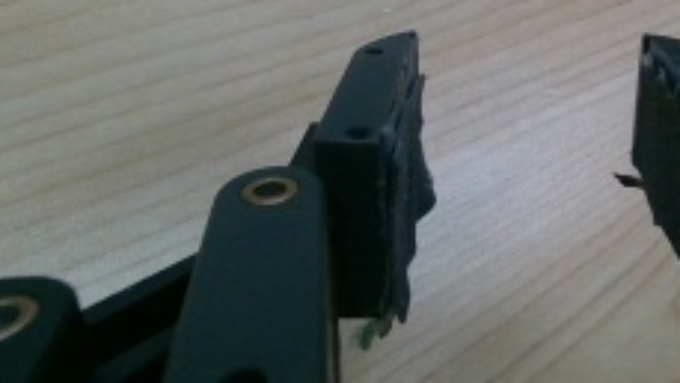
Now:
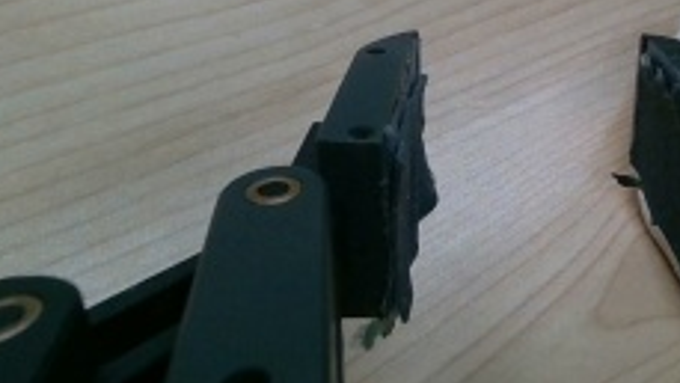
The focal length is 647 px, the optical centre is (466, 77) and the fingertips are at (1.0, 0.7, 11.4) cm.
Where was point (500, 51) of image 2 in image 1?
[569, 40]
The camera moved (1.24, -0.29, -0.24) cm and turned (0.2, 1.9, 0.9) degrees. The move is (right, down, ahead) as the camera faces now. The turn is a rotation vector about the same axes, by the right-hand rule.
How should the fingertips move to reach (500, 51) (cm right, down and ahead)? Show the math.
Same point in image 1: (569, 40)
Lens distortion: small
Without the rotation = (569, 40) rotated by (-0.2, -1.9, -0.9) degrees = (547, 41)
Shift in x = 547 − 500 = 47 px
Pixels from centre = 547 − 466 = 81 px
Depth = (focal length × move right − pixels from centre × move ahead) ÷ shift = (647 × 1.24 − 81 × (-0.24)) ÷ 47 = (802.28 − (-19.44)) ÷ 47 = 821.72 ÷ 47 = 17.5 cm
Right of the camera = (x − centre x) × depth ÷ focal length = (500 − 466) × 17.5 ÷ 647 = 0.9 cm
Down from the camera = (y − centre y) × depth ÷ focal length = (51 − 77) × 17.5 ÷ 647 = -0.7 cm
From the fingertips = (right, down, depth) − fingertips = (0.9, -0.7, 17.5) − (1.0, 0.7, 11.4) = (-0.1, -1.4, 6.1) cm
If I closed now, would that point be between the fingertips? no
